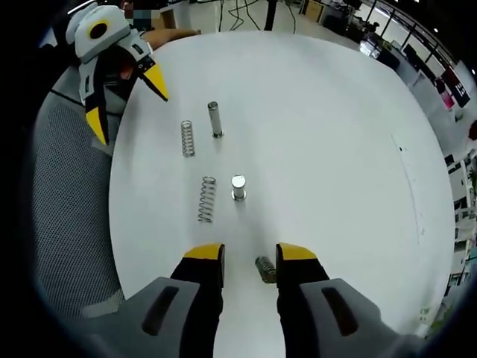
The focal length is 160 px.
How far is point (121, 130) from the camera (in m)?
0.211
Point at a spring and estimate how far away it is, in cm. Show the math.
Pixel: (207, 190)
Opposite edges: (204, 221), (209, 176)
Size in pixels = √((209 − 204)² + (221 − 176)²) = 45 px
True size ≈ 5.5 cm
Depth = focal length × true size ÷ size in pixels = 160 × 5.5 ÷ 45 = 19.6 cm
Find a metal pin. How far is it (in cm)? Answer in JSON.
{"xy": [212, 106], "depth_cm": 15.6}
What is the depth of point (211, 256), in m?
0.085
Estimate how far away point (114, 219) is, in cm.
16.4
